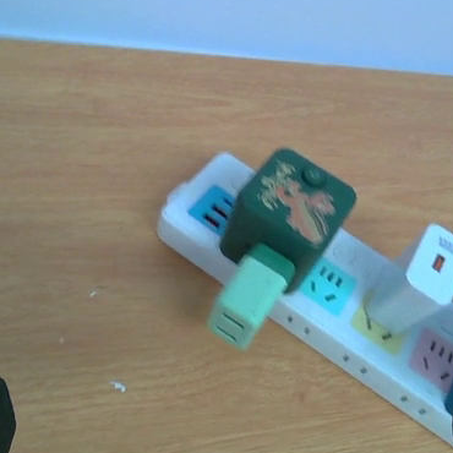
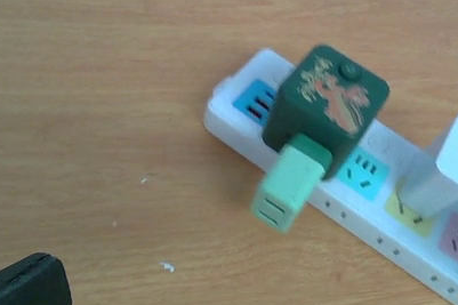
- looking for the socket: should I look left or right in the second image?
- Right.
